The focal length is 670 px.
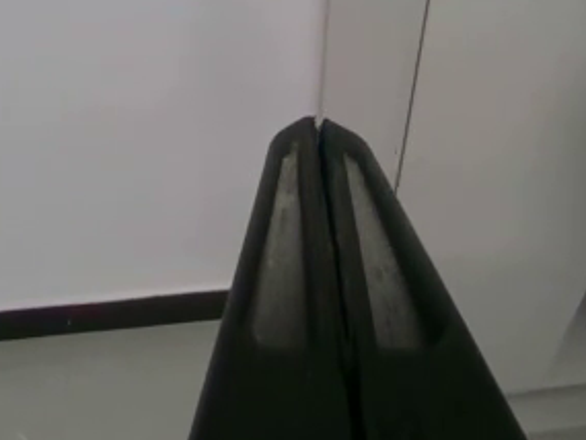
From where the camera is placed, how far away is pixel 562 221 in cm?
61.0

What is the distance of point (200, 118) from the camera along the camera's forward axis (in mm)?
768

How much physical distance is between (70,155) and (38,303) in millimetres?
285

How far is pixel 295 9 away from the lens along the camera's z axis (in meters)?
0.689

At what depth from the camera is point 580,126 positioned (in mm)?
524

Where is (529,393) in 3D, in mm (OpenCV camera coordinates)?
(319, 234, 948)

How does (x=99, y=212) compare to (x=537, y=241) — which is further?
(x=99, y=212)

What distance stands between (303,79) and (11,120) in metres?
0.328

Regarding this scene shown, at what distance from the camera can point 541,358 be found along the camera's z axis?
0.803 meters

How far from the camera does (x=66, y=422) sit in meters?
0.927

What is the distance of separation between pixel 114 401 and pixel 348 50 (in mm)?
605

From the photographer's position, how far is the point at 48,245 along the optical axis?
87.9 centimetres

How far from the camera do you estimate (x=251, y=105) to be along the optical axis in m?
0.768

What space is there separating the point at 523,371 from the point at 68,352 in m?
0.619

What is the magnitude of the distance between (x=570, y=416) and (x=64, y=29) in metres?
0.819

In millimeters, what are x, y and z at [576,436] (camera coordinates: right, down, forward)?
(382, 292, 950)

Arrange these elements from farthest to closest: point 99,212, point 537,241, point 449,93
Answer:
point 99,212, point 537,241, point 449,93

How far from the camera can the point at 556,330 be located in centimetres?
75.4

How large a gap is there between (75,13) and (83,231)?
0.316 metres

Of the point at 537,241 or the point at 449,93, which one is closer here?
the point at 449,93

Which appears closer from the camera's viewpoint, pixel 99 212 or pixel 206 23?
pixel 206 23

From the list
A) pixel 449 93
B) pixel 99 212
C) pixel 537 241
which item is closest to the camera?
pixel 449 93

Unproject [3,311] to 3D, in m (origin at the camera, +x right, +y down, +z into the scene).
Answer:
(-0.412, 0.129, 0.948)
